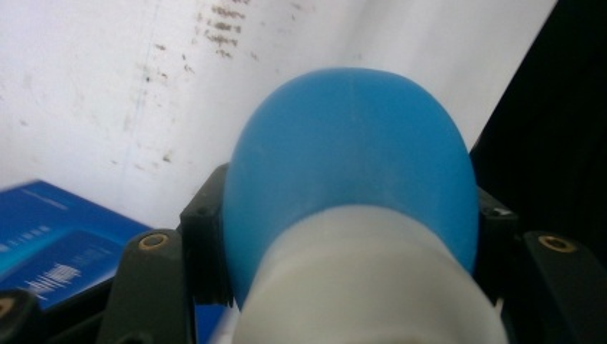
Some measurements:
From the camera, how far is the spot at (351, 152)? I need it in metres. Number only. 0.073
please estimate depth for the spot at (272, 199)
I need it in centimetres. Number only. 7.4
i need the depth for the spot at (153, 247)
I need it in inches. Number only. 2.8
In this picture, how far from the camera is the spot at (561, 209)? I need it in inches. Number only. 13.3
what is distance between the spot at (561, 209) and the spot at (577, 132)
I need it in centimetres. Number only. 8.4
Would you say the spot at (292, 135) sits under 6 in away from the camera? Yes
